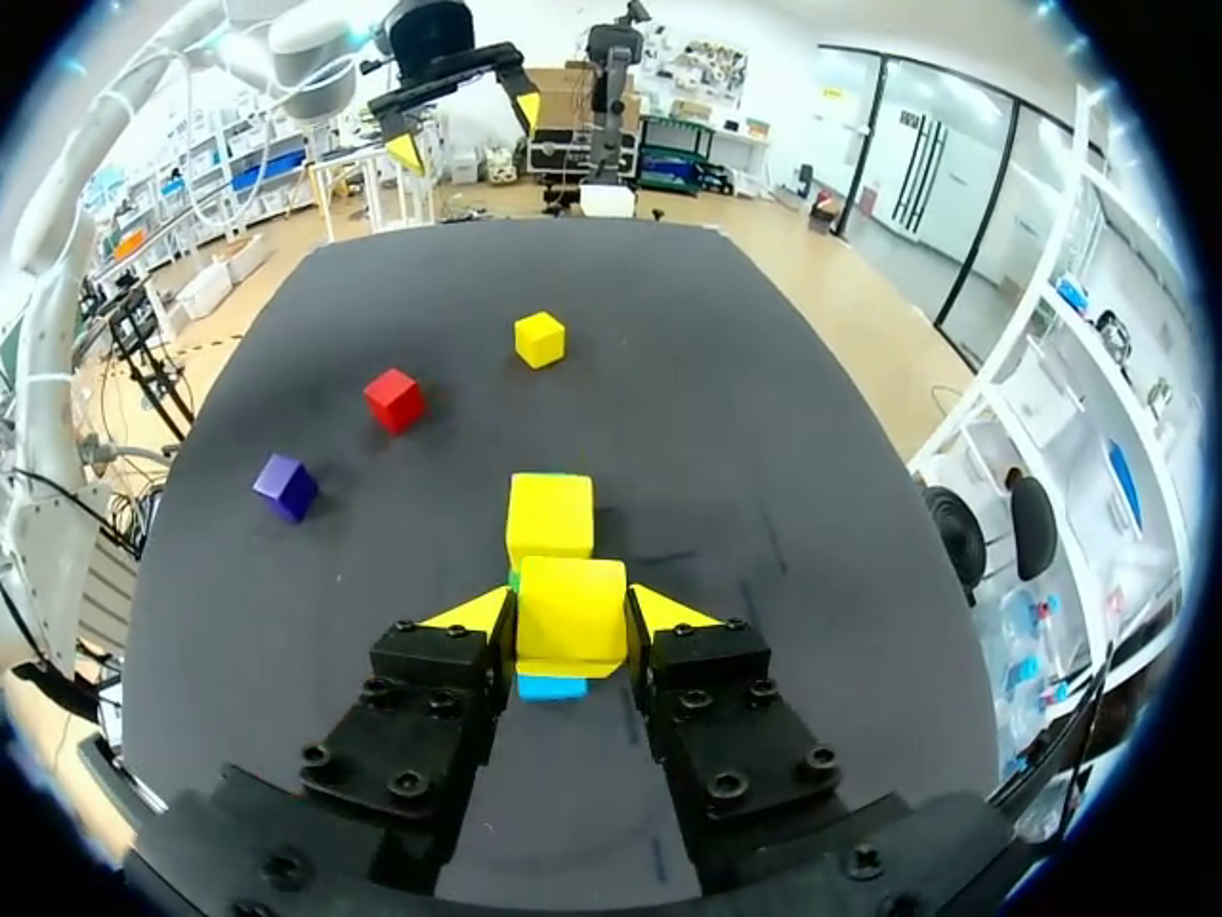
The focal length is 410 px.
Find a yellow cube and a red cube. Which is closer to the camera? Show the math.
Yellow cube: pixel (537, 333), depth ~ 30.8 cm
Red cube: pixel (392, 396), depth ~ 25.5 cm
Comparison: 25.5 < 30.8
Answer: red cube
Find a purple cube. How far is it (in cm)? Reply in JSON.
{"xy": [287, 486], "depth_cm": 20.4}
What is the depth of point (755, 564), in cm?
22.4
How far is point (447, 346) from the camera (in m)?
0.336
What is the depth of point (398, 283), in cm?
40.8
